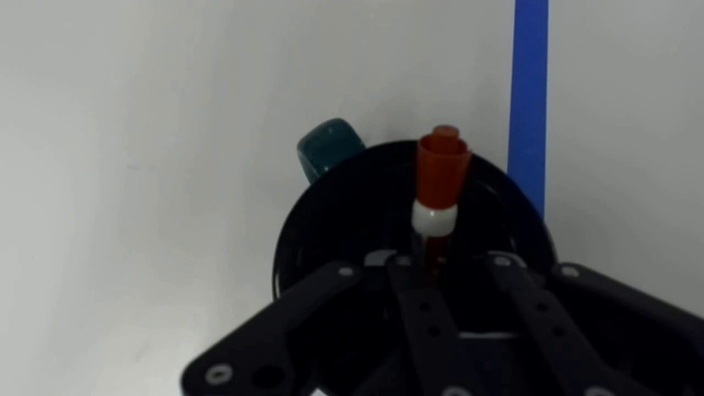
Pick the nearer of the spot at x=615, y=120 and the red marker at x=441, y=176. The red marker at x=441, y=176 is closest.
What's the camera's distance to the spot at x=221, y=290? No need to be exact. Maybe 23 centimetres.
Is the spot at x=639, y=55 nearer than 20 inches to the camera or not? yes
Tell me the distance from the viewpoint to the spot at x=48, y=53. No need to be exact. Roughly 27 centimetres.
